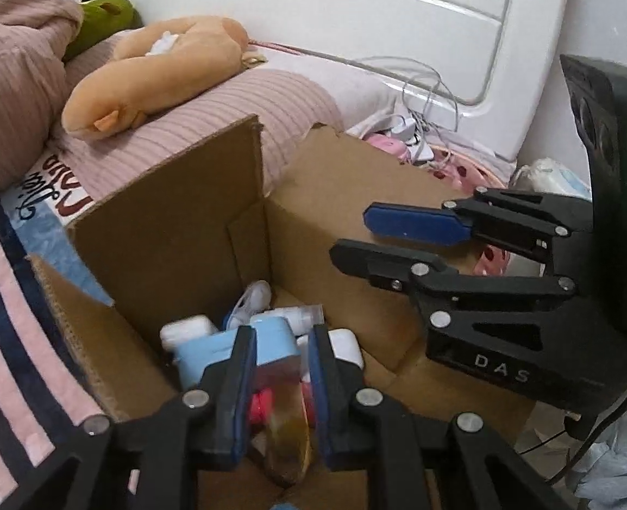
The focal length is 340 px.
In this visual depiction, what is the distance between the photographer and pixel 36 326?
0.854 feet

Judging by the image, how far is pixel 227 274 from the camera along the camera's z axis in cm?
25.2

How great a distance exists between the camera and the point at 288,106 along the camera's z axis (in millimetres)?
360

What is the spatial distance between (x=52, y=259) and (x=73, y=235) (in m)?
0.28

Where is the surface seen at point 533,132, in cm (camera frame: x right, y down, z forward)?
(41.0, -21.8, 48.2)

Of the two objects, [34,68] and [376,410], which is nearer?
[376,410]

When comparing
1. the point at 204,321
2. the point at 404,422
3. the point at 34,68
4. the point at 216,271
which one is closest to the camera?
the point at 404,422

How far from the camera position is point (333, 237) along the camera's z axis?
0.694ft

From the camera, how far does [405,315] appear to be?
0.710 feet

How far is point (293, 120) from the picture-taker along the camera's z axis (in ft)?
1.16

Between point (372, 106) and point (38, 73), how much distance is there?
525 mm

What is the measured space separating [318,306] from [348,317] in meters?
0.03

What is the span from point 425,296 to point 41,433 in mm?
328

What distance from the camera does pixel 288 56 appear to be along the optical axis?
48.0cm

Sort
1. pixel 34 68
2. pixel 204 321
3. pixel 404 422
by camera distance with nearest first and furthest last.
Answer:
1. pixel 404 422
2. pixel 204 321
3. pixel 34 68

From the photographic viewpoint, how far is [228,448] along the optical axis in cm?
6.5

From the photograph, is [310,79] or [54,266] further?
[310,79]

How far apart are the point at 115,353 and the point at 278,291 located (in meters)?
0.19

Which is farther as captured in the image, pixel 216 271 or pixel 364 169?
pixel 216 271

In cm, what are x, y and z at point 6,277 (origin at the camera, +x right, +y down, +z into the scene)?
(-39.4, 3.2, 29.3)

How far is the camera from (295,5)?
490 mm

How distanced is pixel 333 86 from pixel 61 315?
40.9 centimetres

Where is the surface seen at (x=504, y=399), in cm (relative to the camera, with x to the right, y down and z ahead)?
(9.4, 7.0, 13.1)
